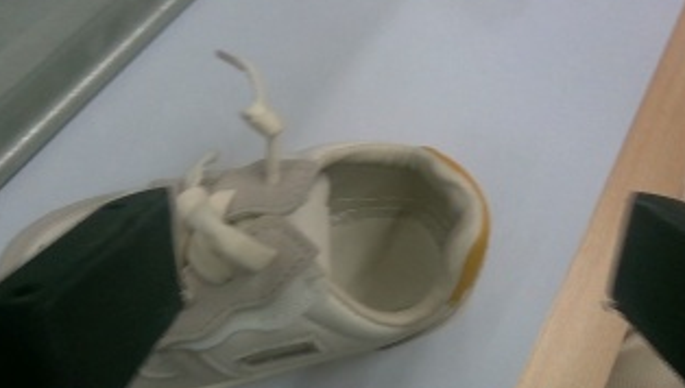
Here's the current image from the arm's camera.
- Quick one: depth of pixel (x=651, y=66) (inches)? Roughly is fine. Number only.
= 10
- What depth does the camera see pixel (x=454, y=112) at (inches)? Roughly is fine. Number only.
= 9
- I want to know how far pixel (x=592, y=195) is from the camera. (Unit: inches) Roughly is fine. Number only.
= 9
